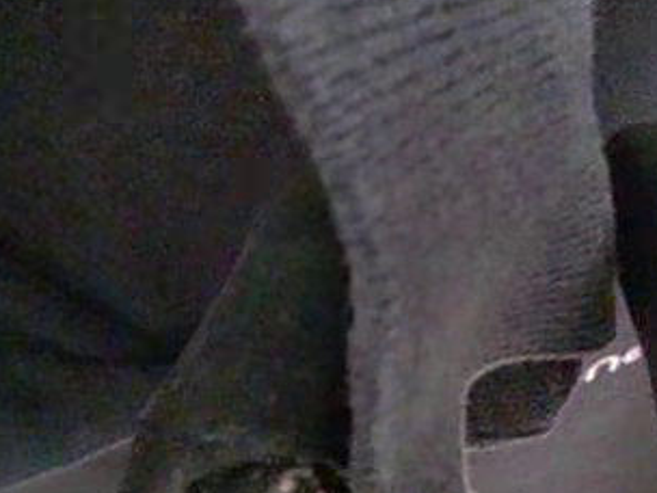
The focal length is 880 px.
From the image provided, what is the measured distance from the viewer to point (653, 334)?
80mm

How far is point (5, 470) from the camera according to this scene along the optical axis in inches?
6.25

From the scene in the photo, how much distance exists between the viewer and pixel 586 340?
9.3 cm

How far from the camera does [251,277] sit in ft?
0.228

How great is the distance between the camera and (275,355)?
0.205 feet

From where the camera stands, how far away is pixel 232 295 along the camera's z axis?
6.9 centimetres
